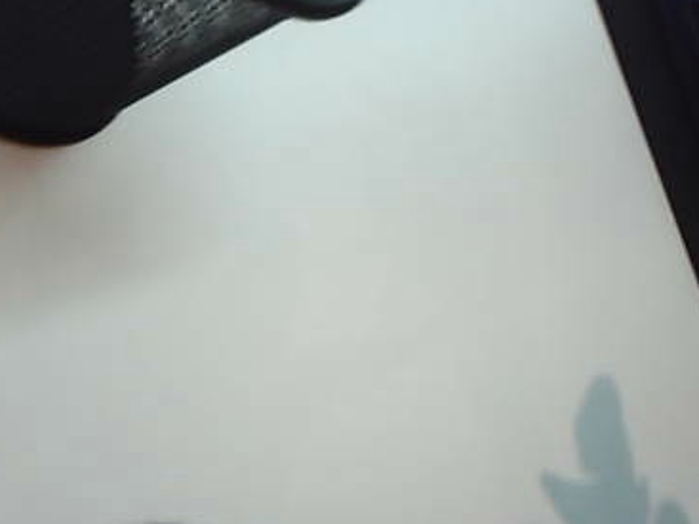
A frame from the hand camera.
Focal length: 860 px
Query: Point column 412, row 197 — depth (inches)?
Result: roughly 15.3 inches
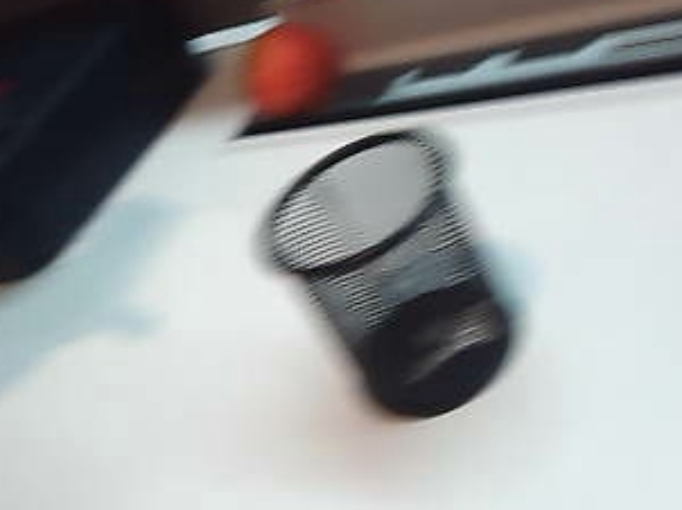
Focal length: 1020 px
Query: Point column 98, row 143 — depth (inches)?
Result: roughly 31.6 inches
